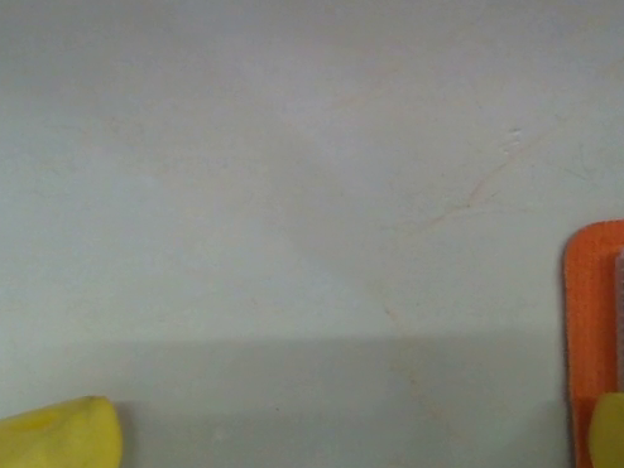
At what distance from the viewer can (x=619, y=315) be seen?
92 millimetres

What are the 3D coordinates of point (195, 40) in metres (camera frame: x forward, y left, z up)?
(0.094, 0.022, 0.036)

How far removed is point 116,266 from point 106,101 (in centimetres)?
3.2

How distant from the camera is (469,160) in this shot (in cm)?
9.3

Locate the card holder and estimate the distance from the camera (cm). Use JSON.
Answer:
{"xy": [588, 352], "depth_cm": 9.4}

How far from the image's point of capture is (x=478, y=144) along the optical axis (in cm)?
9.2

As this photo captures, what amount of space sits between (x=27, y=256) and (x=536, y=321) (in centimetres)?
10.1

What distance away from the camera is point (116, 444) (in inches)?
3.77

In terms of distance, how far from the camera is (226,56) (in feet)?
0.31

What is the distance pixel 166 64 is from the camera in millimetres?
95

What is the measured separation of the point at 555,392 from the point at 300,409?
0.05 meters

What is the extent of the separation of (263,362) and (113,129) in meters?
0.05

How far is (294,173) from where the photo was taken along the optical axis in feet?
0.31

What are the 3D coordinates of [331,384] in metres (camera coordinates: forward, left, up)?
(0.099, -0.004, -0.030)

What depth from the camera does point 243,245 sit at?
0.319 feet
